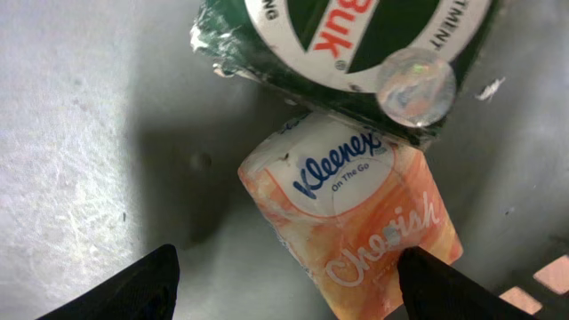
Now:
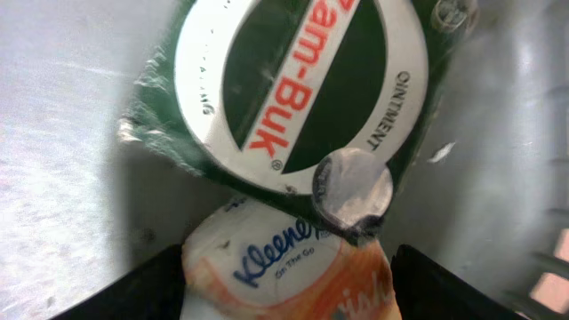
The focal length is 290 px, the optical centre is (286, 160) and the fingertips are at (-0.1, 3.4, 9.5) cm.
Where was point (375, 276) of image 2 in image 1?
[426, 197]
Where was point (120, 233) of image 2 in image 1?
[181, 157]
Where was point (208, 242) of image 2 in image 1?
[267, 157]
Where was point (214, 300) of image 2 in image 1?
[276, 208]
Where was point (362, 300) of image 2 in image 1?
[413, 219]
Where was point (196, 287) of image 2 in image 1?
[258, 195]
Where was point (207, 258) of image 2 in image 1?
[268, 168]
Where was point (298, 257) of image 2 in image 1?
[353, 172]
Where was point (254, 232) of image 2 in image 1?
[312, 146]
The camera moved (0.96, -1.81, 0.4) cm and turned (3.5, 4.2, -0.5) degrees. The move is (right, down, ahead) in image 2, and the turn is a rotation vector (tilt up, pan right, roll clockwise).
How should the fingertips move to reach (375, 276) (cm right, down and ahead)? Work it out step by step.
In image 1: (426, 197)
Lens distortion: small
Without the rotation = (426, 197) rotated by (-3.5, -4.2, 0.5) degrees = (401, 215)
Disparity in y = 215 − 276 = -61 px
Pixels from centre = 215 − 160 = 55 px
Depth = (focal length × move down − pixels from centre × move ahead) ÷ disparity = (290 × (-1.81) − 55 × 0.4) ÷ (-61) = (-524.9 − 22) ÷ (-61) = -546.9 ÷ (-61) = 9.0 cm
Right of the camera = (x − centre x) × depth ÷ focal length = (375 − 286) × 9.0 ÷ 290 = 2.8 cm
Down from the camera = (y − centre y) × depth ÷ focal length = (276 − 160) × 9.0 ÷ 290 = 3.6 cm
Offset = (right, down, depth) − fingertips = (2.8, 3.6, 9.0) − (-0.1, 3.4, 9.5) = (2.9, 0.2, -0.5) cm
Between the fingers? maybe
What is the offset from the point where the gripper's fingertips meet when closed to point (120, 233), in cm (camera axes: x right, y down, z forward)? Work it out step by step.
In image 1: (181, 157)
Lens distortion: small
Without the rotation = (181, 157) rotated by (-3.5, -4.2, 0.5) degrees = (156, 174)
Disparity in y = 174 − 233 = -59 px
Pixels from centre = 174 − 160 = 14 px
Depth = (focal length × move down − pixels from centre × move ahead) ÷ disparity = (290 × (-1.81) − 14 × 0.4) ÷ (-59) = (-524.9 − 5.6) ÷ (-59) = -530.5 ÷ (-59) = 9.0 cm
Right of the camera = (x − centre x) × depth ÷ focal length = (120 − 286) × 9.0 ÷ 290 = -5.2 cm
Down from the camera = (y − centre y) × depth ÷ focal length = (233 − 160) × 9.0 ÷ 290 = 2.3 cm
Offset = (right, down, depth) − fingertips = (-5.2, 2.3, 9.0) − (-0.1, 3.4, 9.5) = (-5.1, -1.1, -0.5) cm
Between the fingers? no
